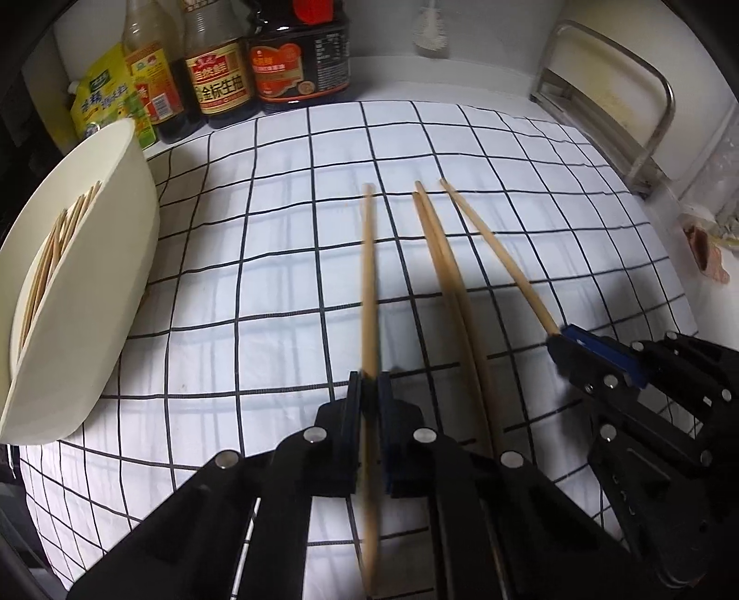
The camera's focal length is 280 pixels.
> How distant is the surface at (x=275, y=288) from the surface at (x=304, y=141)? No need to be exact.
About 13 centimetres.
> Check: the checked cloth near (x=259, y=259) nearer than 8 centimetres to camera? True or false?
False.
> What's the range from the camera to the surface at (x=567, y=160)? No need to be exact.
About 20 centimetres.
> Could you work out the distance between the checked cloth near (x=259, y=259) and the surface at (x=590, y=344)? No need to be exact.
About 19 centimetres.
